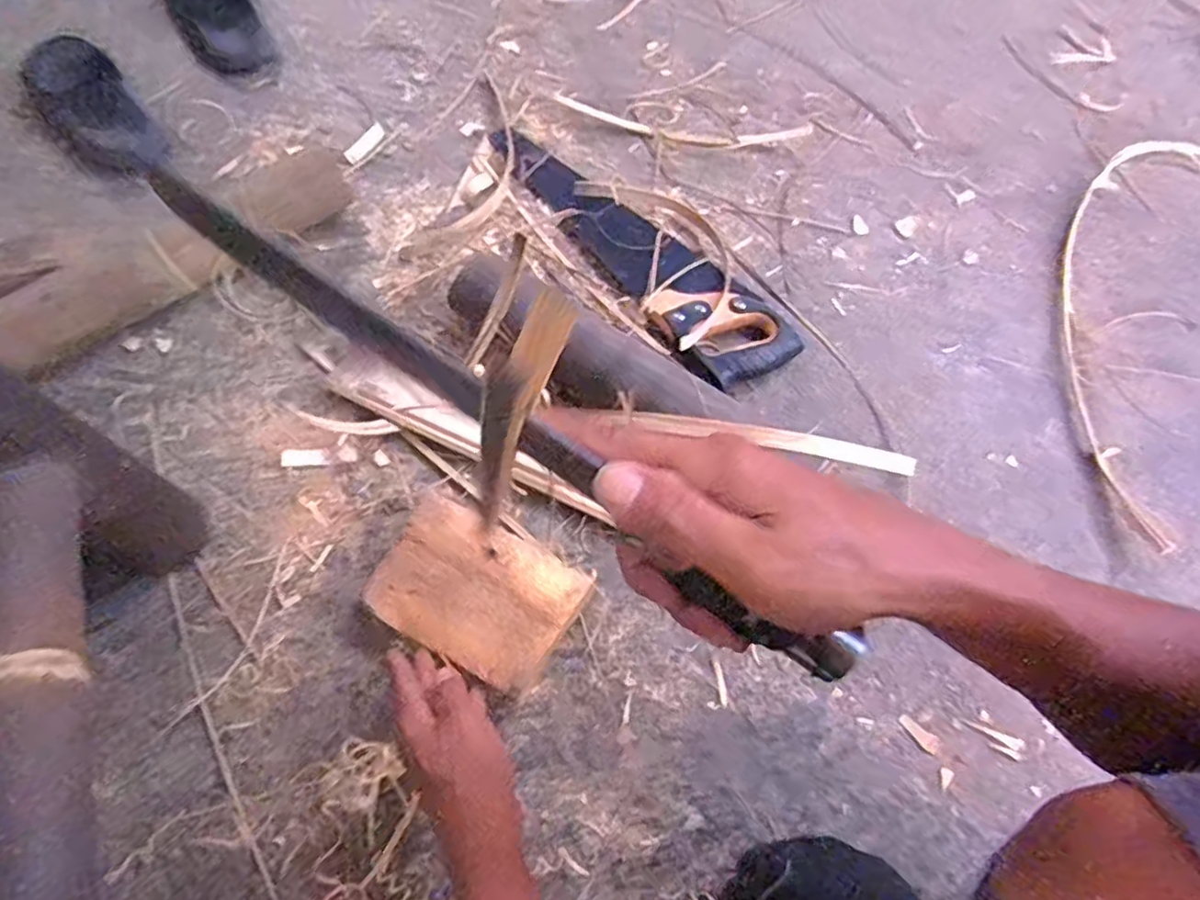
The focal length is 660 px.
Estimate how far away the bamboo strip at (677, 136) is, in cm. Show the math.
Edge pixels: (551, 100), (813, 131)
True span ≈ 33.5 cm
Apparent span = √((813 - 551)² + (131 - 100)²) = 264 px
Depth = focal length × true span / apparent span = 660 × 33.5 / 264 = 83.8 cm
